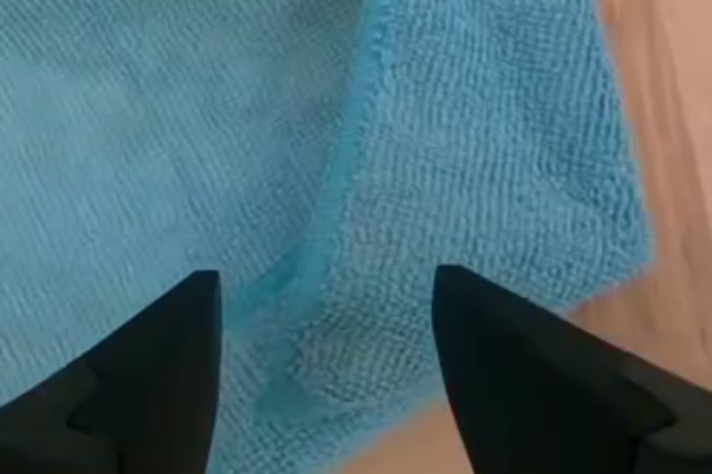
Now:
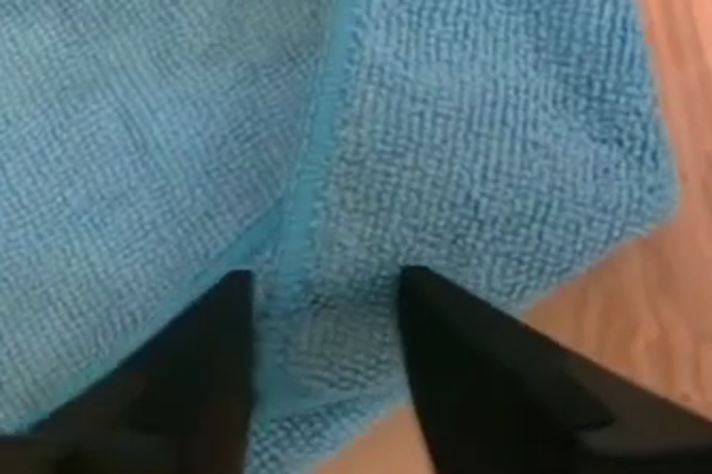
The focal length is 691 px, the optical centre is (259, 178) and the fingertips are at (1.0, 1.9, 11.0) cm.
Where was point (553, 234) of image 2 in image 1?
[538, 276]
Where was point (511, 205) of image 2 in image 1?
[504, 247]
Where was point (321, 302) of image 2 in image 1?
[332, 322]
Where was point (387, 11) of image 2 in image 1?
[397, 81]
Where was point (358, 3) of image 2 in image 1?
[372, 72]
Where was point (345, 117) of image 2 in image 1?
[359, 164]
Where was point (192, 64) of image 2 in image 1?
[236, 120]
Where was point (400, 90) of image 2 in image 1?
[406, 146]
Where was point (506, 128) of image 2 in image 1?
[495, 184]
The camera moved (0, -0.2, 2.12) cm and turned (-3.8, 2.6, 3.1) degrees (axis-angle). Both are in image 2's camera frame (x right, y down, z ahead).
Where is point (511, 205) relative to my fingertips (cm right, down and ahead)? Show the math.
Match in image 1: (504, 247)
Lens distortion: small
With the camera's turn undone = (504, 247) rotated by (3.8, -2.6, -3.1) degrees = (470, 188)
Parallax in x = 470 - 511 = -41 px
Pixels from centre = 470 - 259 = 211 px
Depth = (focal length × move right - pixels from centre × move ahead) / parallax = (691 × 0 - 211 × 2.12) / (-41) = (0 - 447.32) / (-41) = -447.32 / (-41) = 10.9 cm
Right of the camera = (x - centre x) × depth / focal length = (511 - 259) × 10.9 / 691 = 4.0 cm
Down from the camera = (y - centre y) × depth / focal length = (205 - 178) × 10.9 / 691 = 0.4 cm
Offset = (right, down, depth) - fingertips = (4.0, 0.4, 10.9) - (1.0, 1.9, 11.0) = (3.0, -1.5, -0.1) cm
Would closing now pinch that exact spot? maybe
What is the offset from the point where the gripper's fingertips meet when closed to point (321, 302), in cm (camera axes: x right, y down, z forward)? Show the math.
Match in image 1: (332, 322)
Lens distortion: small
With the camera's turn undone = (332, 322) rotated by (3.8, -2.6, -3.1) degrees = (306, 271)
Parallax in y = 271 - 302 = -31 px
Pixels from centre = 271 - 178 = 93 px
Depth = (focal length × move down - pixels from centre × move ahead) / parallax = (691 × (-0.2) - 93 × 2.12) / (-31) = (-138.2 - 197.16) / (-31) = -335.36 / (-31) = 10.8 cm
Right of the camera = (x - centre x) × depth / focal length = (321 - 259) × 10.8 / 691 = 1.0 cm
Down from the camera = (y - centre y) × depth / focal length = (302 - 178) × 10.8 / 691 = 1.9 cm
Offset = (right, down, depth) - fingertips = (1.0, 1.9, 10.8) - (1.0, 1.9, 11.0) = (0.0, 0.0, -0.2) cm
Would closing now pinch that exact spot? yes
